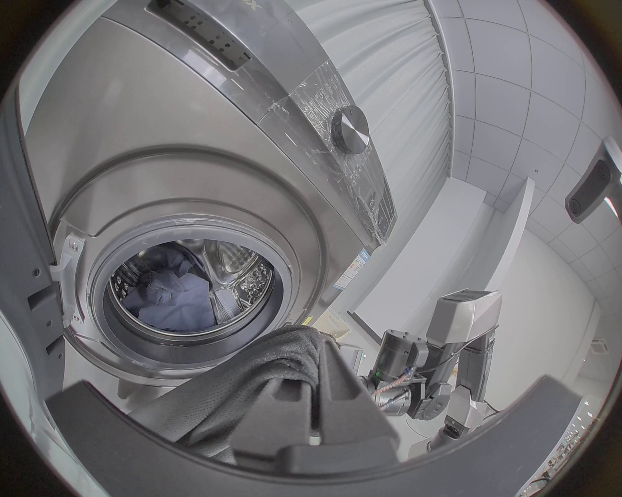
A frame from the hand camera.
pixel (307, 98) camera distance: 128 mm
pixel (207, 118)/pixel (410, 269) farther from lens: pixel (410, 269)
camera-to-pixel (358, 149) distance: 181 mm
